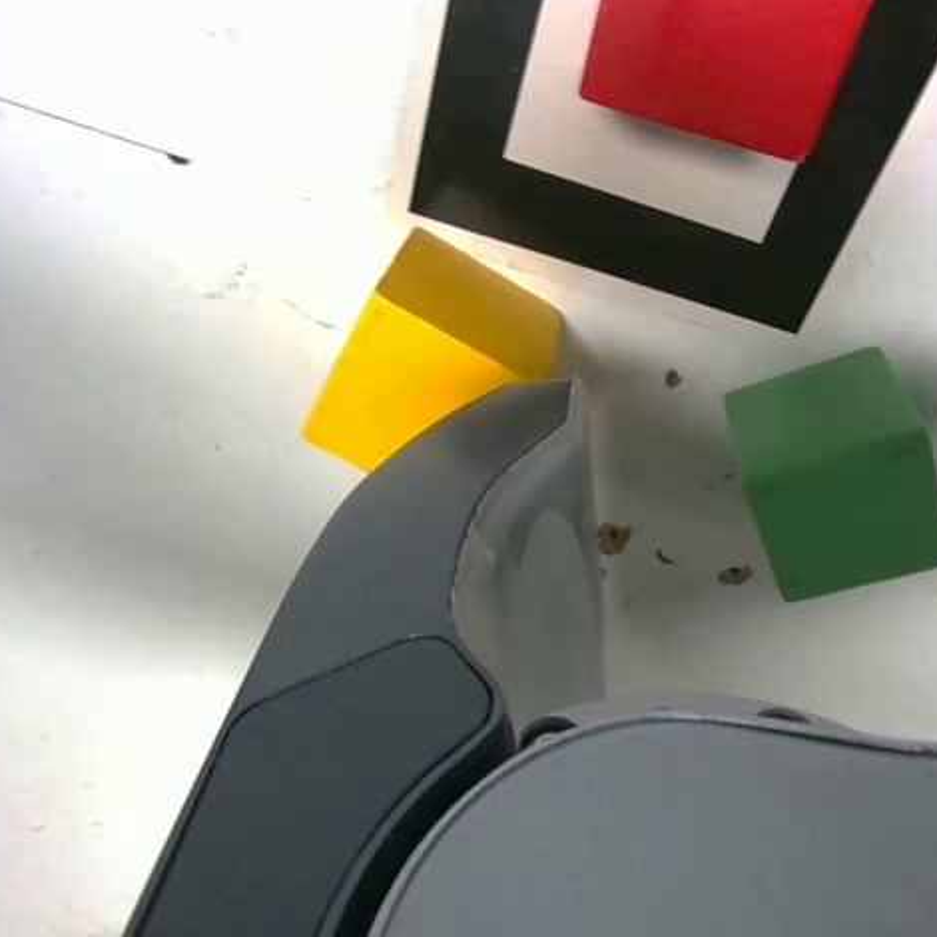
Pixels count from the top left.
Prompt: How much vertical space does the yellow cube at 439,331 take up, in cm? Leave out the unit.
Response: 3.9

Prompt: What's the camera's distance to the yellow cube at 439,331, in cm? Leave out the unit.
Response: 15.3

